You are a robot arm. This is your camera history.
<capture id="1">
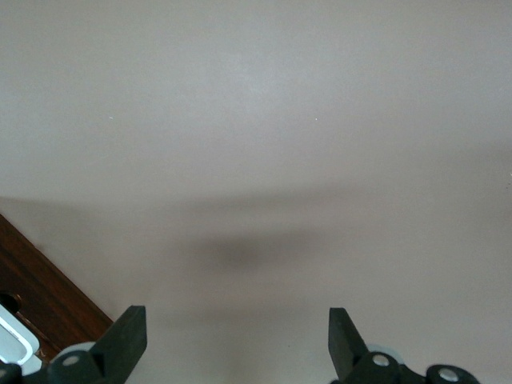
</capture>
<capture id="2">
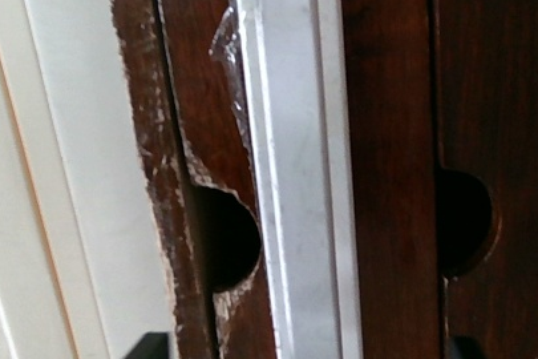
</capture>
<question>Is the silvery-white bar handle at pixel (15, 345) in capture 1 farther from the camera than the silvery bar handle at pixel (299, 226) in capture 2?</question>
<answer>Yep.</answer>
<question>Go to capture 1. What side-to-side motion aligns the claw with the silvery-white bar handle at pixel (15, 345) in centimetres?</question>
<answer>30.5 centimetres to the left.</answer>
